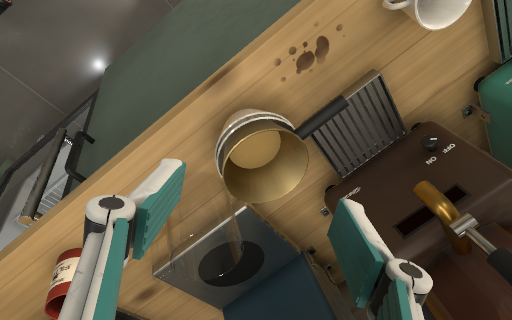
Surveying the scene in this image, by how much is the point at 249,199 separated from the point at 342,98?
178 millimetres

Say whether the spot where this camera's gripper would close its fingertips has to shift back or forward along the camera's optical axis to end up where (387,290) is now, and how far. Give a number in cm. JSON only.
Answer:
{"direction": "back", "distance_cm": 4.6}

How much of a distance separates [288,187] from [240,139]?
111mm

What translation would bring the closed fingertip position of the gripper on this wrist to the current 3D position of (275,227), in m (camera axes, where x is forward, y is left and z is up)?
(0.446, -0.035, -0.100)

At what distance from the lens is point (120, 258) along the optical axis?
0.315ft

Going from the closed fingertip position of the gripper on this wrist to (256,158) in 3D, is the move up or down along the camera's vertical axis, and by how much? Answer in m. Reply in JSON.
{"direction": "up", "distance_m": 0.029}

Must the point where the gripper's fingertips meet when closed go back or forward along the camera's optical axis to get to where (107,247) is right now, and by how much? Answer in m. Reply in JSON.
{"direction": "back", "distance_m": 0.072}

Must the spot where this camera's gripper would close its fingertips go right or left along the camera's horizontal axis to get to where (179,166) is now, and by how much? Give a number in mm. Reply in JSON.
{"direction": "left", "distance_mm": 41}

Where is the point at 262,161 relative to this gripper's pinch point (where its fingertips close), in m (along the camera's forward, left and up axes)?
(0.313, -0.008, 0.025)

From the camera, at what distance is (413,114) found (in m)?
0.57

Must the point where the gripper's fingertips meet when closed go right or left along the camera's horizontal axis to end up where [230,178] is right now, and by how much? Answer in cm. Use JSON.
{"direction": "left", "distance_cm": 3.5}

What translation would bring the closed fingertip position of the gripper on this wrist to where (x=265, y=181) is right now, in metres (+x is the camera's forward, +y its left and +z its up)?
(0.300, -0.012, -0.004)

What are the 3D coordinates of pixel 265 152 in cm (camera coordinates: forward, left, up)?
(47.5, -1.4, 1.1)

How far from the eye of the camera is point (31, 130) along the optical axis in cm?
130.7

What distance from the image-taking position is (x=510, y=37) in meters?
0.51

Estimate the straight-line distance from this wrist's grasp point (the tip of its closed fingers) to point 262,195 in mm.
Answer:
286

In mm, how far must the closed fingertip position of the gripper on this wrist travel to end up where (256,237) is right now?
446

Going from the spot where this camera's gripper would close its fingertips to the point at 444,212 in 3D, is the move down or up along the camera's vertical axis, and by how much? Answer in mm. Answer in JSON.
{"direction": "down", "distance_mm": 33}

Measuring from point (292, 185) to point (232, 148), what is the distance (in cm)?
11.2

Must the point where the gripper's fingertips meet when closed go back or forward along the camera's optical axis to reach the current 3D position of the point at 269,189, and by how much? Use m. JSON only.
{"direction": "forward", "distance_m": 0.291}
